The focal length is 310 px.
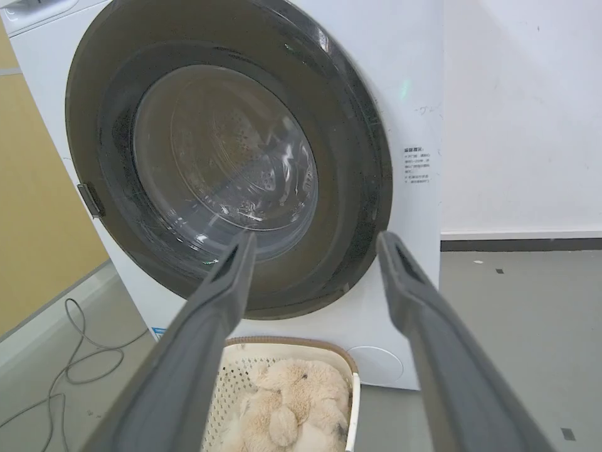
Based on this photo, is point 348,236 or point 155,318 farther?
point 155,318

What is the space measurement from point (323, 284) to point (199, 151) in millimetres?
287

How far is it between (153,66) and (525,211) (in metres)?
0.938

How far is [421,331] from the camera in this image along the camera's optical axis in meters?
0.077

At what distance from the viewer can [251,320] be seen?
582 mm

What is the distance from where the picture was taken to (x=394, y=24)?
0.308 m

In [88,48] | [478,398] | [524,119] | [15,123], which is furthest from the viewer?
[15,123]

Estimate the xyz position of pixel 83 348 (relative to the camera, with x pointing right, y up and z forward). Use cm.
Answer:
(-63.7, -35.8, 90.1)

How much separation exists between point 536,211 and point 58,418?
1.314 m

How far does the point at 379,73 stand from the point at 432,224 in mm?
200

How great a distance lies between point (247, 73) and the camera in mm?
362

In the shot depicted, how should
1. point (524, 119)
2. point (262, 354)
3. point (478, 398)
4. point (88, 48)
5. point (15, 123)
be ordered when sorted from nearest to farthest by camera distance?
1. point (478, 398)
2. point (88, 48)
3. point (262, 354)
4. point (524, 119)
5. point (15, 123)

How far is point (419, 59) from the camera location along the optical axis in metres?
0.317

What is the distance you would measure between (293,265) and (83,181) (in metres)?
0.357

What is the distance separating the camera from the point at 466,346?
70mm

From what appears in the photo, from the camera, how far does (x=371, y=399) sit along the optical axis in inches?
23.25

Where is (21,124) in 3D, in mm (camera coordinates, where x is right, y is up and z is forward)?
(-845, 306, 917)

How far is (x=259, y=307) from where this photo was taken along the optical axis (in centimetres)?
52.4

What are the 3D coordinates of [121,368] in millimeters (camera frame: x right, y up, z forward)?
(-464, -370, 798)

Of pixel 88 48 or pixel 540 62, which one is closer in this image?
pixel 88 48

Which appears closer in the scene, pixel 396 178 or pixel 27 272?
pixel 396 178

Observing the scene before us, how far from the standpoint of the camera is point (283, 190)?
484 mm

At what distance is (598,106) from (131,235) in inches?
41.24
